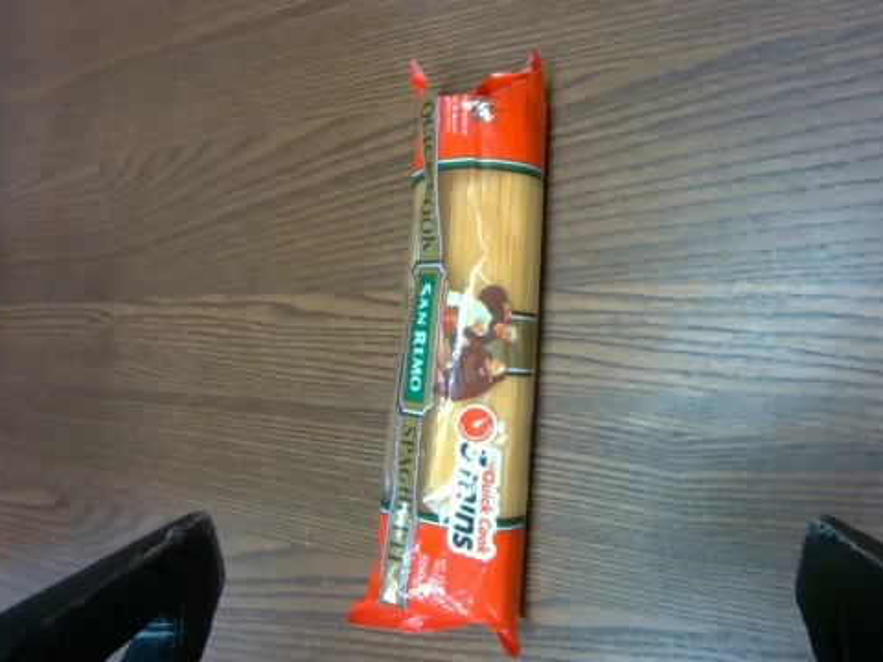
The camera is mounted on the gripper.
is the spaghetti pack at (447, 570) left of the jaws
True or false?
true
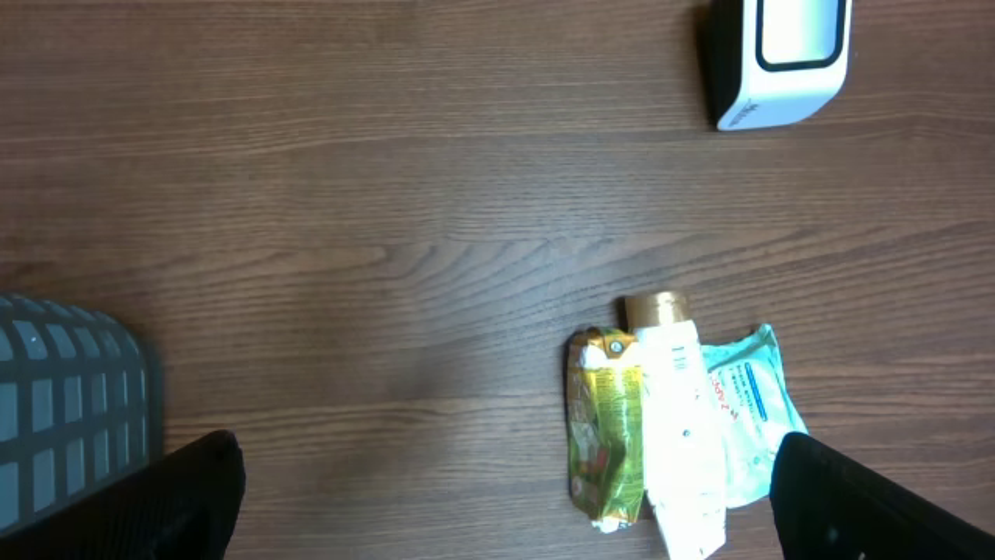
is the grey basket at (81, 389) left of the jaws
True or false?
true
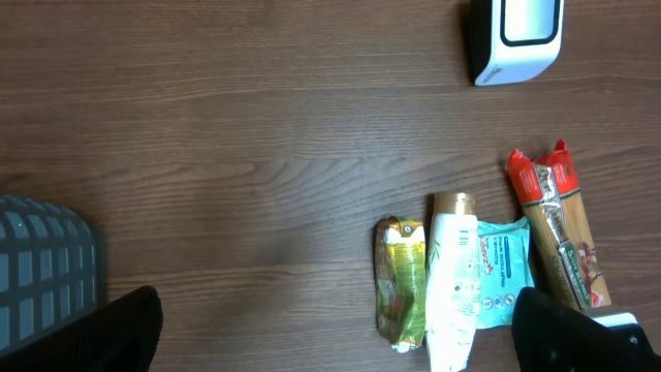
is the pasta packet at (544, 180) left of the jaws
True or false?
false
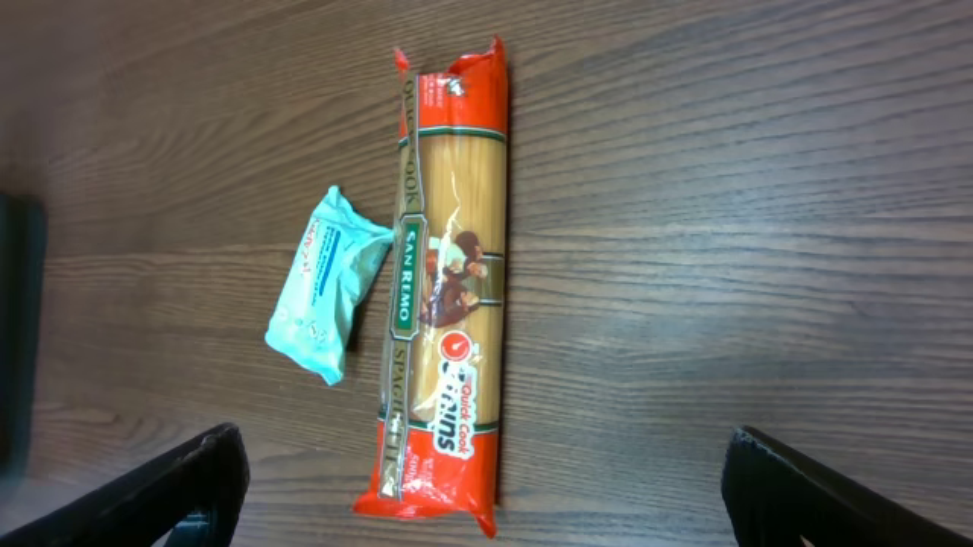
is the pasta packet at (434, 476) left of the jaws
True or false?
true
